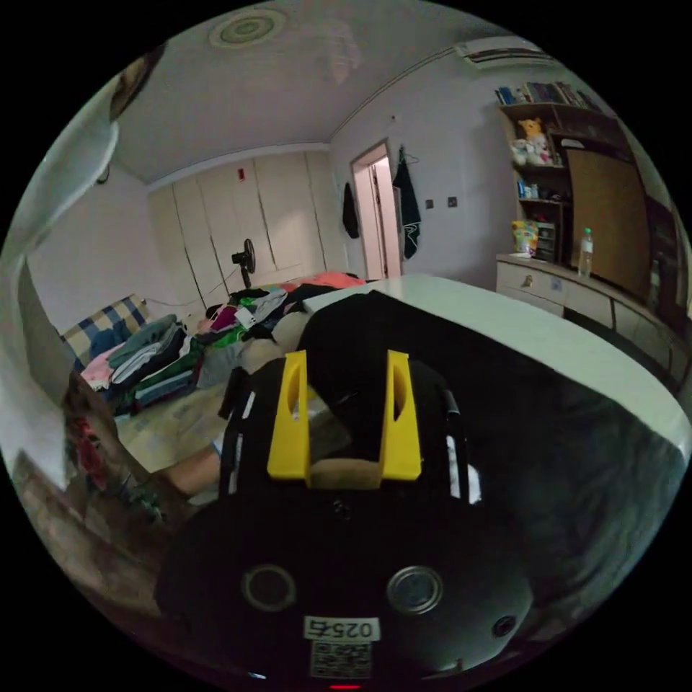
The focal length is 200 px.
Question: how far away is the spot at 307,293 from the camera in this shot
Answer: 121.9 cm

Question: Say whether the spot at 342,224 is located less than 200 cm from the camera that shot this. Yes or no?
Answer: No

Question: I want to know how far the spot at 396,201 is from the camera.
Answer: 218.6 cm

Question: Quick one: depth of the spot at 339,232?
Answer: 362.8 cm

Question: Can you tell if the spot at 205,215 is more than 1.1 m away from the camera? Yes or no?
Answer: Yes

